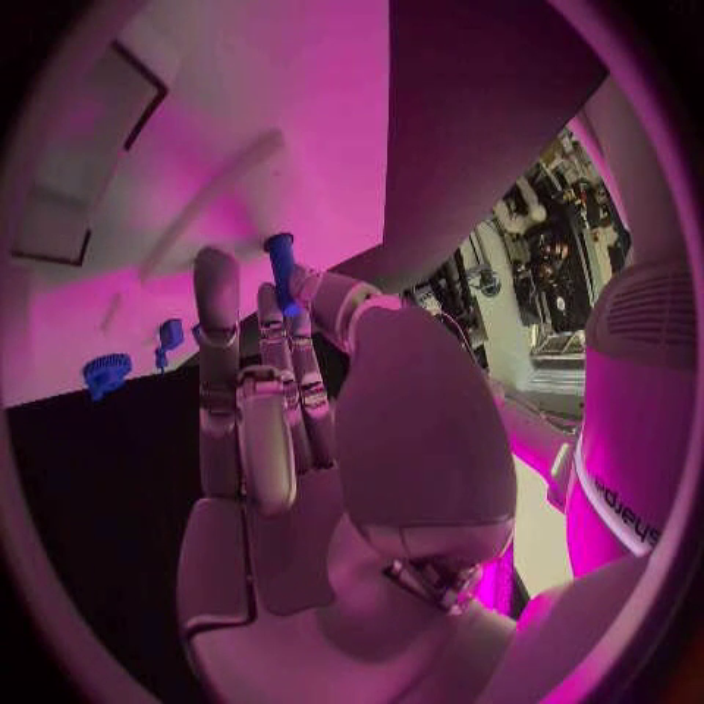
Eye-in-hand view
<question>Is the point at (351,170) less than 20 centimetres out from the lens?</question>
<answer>yes</answer>
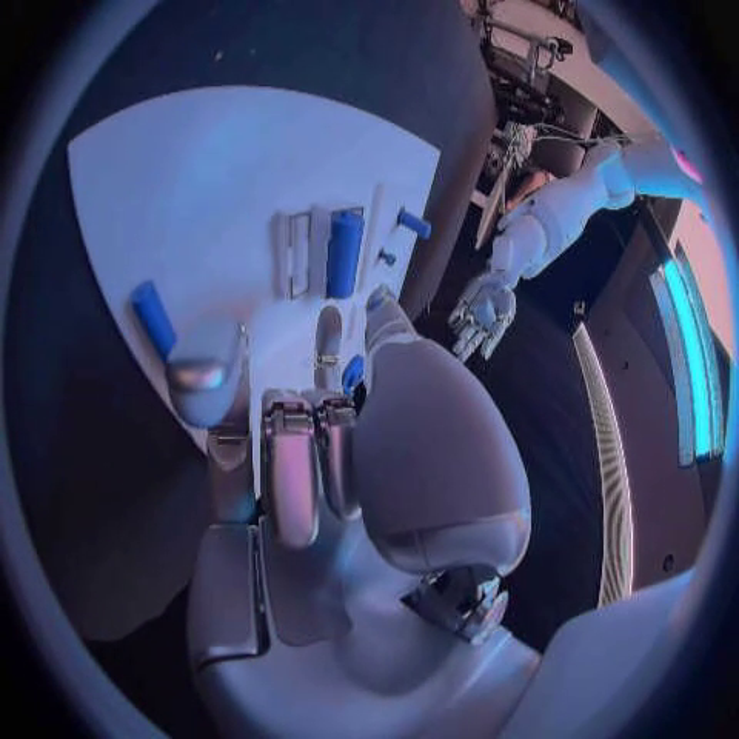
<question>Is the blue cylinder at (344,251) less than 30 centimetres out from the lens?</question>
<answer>yes</answer>
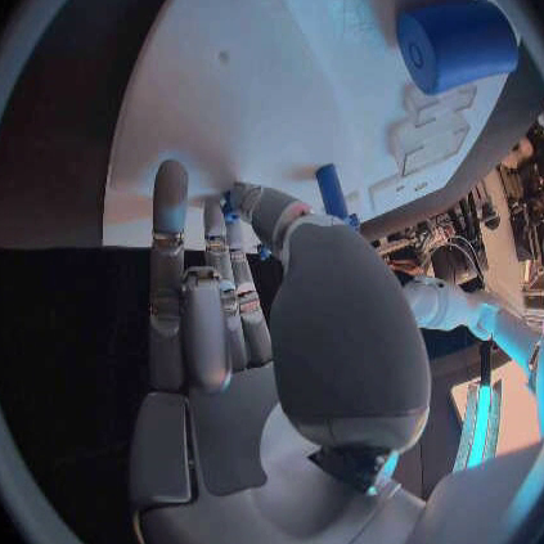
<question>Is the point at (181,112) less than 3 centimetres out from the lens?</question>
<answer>no</answer>
